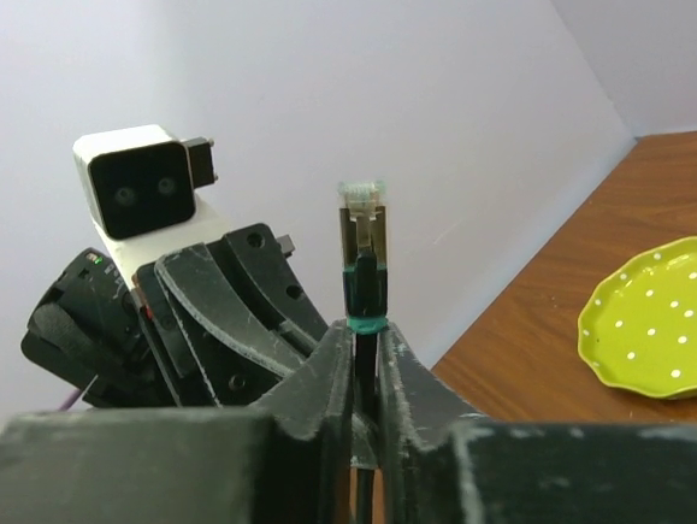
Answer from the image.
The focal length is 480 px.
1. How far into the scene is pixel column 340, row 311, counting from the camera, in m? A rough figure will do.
0.68 metres.
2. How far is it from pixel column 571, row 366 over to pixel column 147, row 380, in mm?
432 millimetres.
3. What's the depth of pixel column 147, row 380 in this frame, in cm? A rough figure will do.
28 centimetres.
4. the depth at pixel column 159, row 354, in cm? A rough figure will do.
20 centimetres.
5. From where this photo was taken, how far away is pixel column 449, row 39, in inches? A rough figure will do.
26 inches.
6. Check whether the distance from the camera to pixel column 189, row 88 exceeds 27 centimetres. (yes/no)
Yes.
